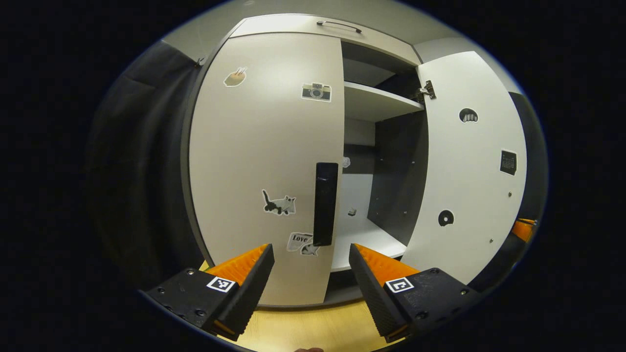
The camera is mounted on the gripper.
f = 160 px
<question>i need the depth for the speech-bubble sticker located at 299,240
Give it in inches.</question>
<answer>9.9 in</answer>
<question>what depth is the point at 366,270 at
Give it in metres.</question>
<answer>0.090 m</answer>
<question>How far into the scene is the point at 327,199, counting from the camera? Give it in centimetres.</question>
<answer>20.5 cm</answer>
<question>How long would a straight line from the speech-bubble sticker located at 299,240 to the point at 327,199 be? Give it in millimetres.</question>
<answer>111 mm</answer>
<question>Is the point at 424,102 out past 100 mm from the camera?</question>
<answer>yes</answer>
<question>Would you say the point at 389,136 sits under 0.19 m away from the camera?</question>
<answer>no</answer>
